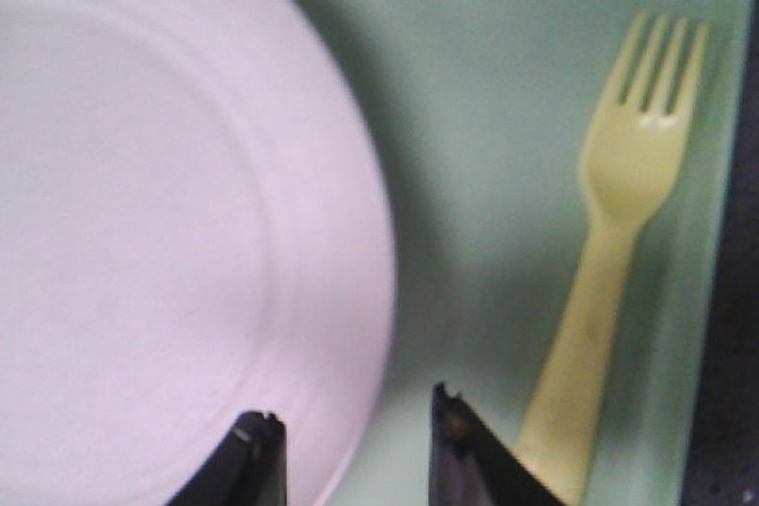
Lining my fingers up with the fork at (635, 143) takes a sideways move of 8.0 centimetres to the right.
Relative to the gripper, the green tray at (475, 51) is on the right.
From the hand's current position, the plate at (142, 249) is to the left.
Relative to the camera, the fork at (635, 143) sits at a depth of 19.9 centimetres.
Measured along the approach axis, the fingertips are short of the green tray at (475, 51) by 11.6 centimetres.
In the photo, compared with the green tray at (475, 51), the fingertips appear lower.
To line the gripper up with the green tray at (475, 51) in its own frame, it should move 3.6 centimetres to the right and 5.9 centimetres up.
